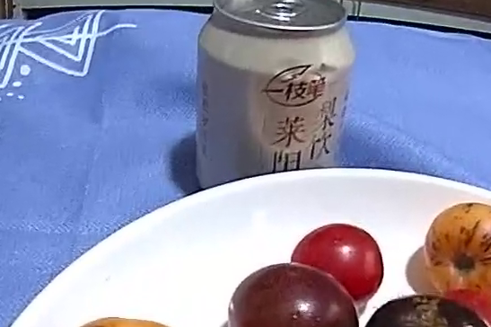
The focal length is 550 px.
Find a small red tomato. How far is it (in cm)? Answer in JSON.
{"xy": [343, 250], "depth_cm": 18.2}
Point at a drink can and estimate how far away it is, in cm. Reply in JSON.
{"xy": [273, 47], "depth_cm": 19.4}
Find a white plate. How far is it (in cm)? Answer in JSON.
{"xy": [173, 266], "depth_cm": 18.7}
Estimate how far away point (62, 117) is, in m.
0.293
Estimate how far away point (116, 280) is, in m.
0.175
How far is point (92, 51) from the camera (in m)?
0.338
